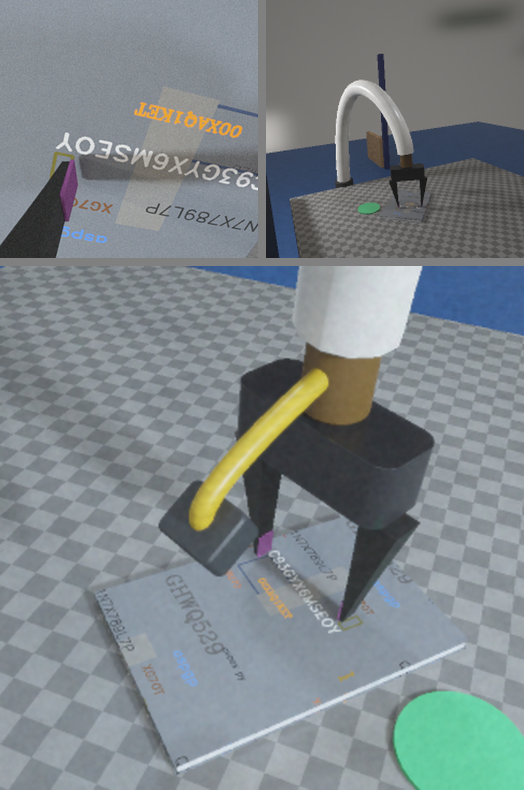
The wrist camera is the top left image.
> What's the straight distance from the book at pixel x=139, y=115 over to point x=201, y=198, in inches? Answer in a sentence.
A string stretched from the book at pixel x=139, y=115 to point x=201, y=198 would measure 2.2 in.
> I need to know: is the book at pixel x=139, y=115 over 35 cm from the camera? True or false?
False.
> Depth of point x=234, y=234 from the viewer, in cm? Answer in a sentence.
The distance between the lens and point x=234, y=234 is 18.7 cm.
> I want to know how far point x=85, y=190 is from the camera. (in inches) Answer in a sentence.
The camera is separated from point x=85, y=190 by 6.7 in.
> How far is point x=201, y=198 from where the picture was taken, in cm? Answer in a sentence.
Relative to the camera, point x=201, y=198 sits at a depth of 17.2 cm.
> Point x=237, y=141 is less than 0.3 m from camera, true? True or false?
True.
